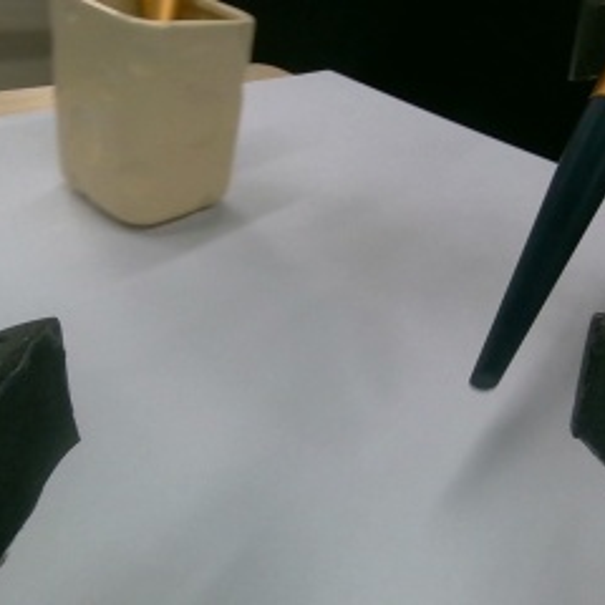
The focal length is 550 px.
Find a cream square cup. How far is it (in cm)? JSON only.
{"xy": [149, 74], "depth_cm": 24.9}
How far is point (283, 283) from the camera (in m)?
0.29
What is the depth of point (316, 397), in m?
0.23
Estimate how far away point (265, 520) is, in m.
0.18
